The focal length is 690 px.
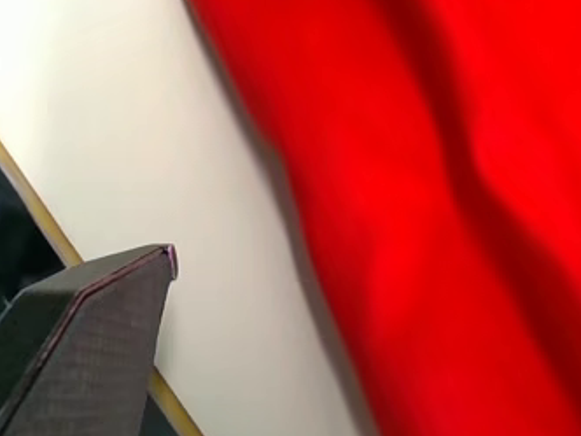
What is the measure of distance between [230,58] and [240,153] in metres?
0.022

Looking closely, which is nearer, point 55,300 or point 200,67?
point 55,300

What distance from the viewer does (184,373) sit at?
0.407 feet

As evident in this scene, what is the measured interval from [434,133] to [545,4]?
4.4cm

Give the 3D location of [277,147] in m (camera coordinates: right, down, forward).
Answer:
(-0.002, -0.014, 0.136)

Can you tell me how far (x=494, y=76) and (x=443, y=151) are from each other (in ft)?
0.065

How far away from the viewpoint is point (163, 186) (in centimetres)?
14.0

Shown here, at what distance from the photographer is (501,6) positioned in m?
0.144

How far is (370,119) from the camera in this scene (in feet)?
0.435

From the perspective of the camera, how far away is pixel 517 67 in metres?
0.135

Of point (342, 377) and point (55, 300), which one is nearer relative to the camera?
point (55, 300)

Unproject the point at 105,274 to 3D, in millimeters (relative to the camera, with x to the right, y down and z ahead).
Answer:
(-22, 7, 88)

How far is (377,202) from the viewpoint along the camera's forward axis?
123mm

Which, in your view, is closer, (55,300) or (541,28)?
(55,300)

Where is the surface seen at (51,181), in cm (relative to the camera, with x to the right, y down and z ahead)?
(-4.7, -0.8, 14.4)

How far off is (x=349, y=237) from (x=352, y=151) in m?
0.018

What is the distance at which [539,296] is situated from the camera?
0.112 meters

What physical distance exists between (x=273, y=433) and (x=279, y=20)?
0.272 ft

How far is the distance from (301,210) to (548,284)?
4.6 centimetres

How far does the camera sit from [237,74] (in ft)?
0.476

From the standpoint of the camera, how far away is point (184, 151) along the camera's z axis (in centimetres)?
14.2
